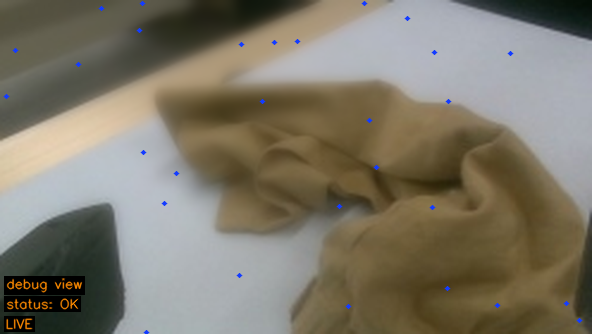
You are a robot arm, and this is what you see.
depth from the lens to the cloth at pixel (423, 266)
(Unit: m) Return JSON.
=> {"estimate_m": 0.182}
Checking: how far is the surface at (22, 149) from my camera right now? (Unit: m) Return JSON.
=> {"estimate_m": 0.430}
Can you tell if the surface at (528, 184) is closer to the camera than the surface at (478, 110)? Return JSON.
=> {"estimate": true}
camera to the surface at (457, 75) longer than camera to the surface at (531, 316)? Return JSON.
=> {"estimate": true}
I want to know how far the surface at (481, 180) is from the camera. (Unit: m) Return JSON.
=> {"estimate_m": 0.191}
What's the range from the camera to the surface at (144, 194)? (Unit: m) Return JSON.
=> {"estimate_m": 0.349}
